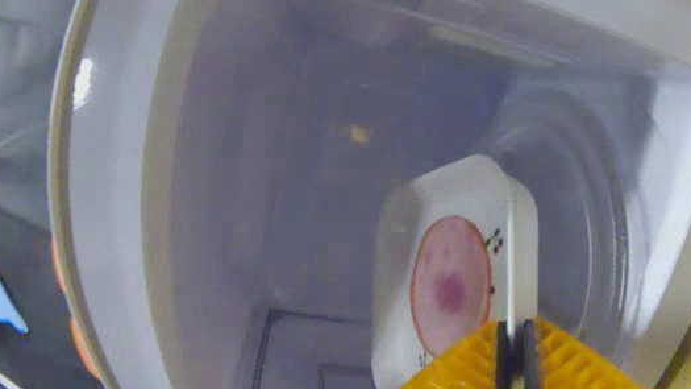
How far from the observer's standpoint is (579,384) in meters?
0.087

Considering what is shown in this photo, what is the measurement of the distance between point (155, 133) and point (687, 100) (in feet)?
0.610

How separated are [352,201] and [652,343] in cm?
32.2

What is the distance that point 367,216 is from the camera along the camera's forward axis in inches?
16.97

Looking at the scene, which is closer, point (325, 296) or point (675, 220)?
point (675, 220)

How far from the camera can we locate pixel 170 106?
11.3cm

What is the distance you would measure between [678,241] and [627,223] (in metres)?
0.030

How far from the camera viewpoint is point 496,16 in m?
0.119

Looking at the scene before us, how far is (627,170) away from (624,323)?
0.257 ft

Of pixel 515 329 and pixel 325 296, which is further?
pixel 325 296

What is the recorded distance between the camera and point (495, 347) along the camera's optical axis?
0.117 meters

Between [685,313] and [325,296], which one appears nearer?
[685,313]

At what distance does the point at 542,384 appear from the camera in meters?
0.091

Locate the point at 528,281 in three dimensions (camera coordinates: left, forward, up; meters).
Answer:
(-0.062, 0.135, -0.036)

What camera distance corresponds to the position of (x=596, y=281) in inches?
6.29

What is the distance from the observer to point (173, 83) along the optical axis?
110mm

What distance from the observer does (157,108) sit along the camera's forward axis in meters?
0.106

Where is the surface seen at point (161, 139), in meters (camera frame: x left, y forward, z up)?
(0.056, 0.114, 0.016)

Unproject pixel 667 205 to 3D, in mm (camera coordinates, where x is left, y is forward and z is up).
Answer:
(-122, 127, -7)

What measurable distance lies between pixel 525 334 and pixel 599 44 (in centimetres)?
11.2

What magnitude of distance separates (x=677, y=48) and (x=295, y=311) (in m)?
0.414
